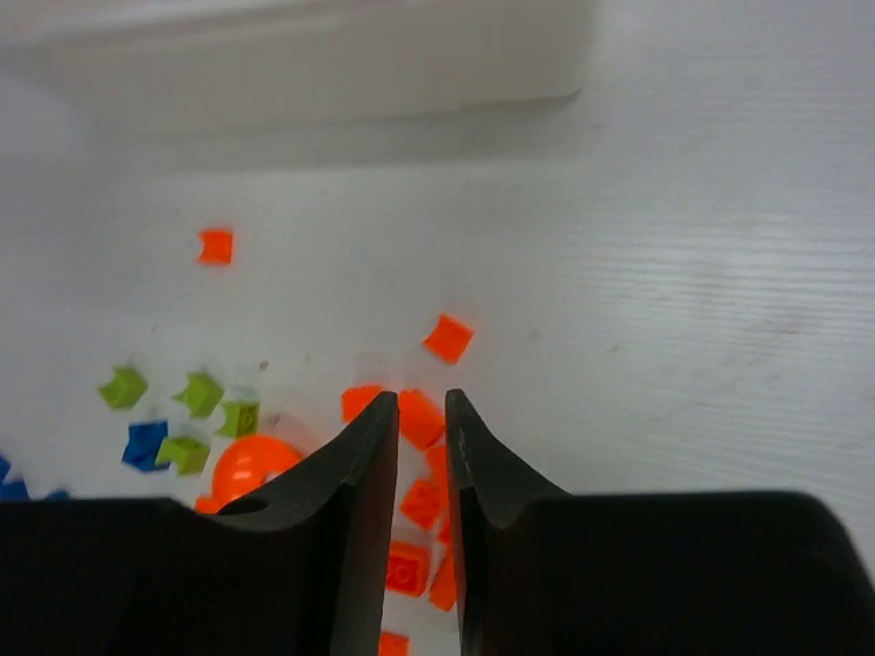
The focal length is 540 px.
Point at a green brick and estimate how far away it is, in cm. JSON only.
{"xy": [189, 454], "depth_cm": 25.0}
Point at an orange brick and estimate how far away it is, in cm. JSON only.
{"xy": [408, 559], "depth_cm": 22.6}
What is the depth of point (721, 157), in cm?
20.9
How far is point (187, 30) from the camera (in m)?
0.19
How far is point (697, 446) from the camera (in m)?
0.20
